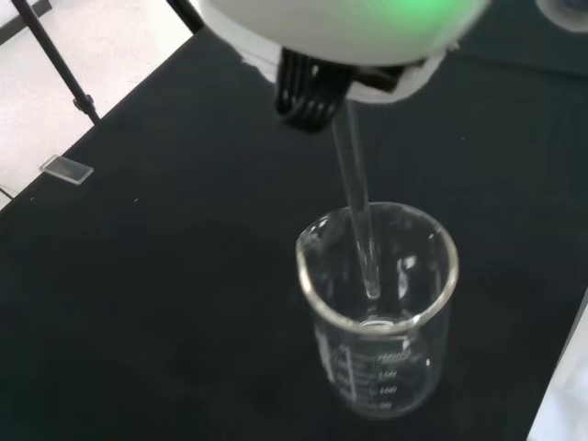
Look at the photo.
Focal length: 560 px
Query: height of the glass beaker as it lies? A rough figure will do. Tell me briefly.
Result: Its top is 10cm up.
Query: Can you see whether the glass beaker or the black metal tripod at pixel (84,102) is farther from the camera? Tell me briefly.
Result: My answer is the black metal tripod.
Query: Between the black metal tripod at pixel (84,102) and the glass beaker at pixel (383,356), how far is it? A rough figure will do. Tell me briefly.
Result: Roughly 103cm in a straight line.
